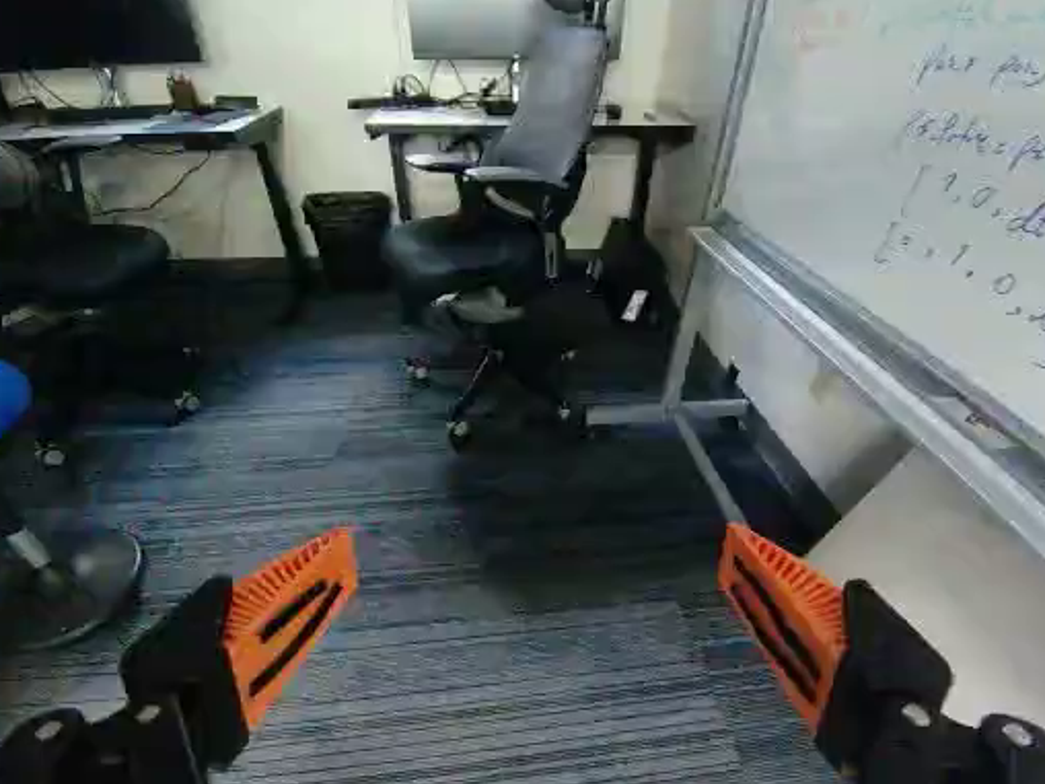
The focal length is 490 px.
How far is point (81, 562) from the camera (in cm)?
109.5
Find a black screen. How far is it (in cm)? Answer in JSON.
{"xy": [70, 11], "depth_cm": 165.8}
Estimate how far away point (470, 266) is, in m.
1.310
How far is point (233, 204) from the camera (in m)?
2.307
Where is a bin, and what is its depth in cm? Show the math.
Position in the image: (348, 237)
Edges: (346, 192), (346, 291)
Apparent span = 291 - 192 = 99 px
Actual span ≈ 43.7 cm
Depth = focal length · actual span / apparent span = 490 · 43.7 / 99 = 216.3 cm
